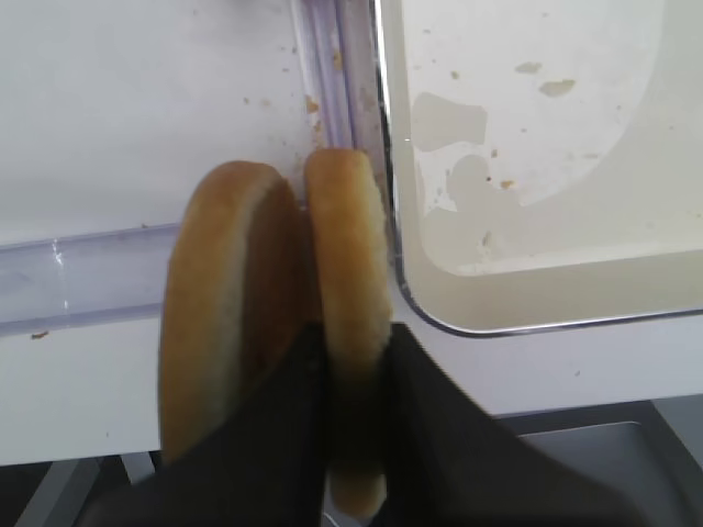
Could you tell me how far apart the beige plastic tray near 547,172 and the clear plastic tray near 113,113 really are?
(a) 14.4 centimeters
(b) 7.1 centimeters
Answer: (a)
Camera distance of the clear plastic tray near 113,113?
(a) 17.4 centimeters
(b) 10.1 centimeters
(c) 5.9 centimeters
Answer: (a)
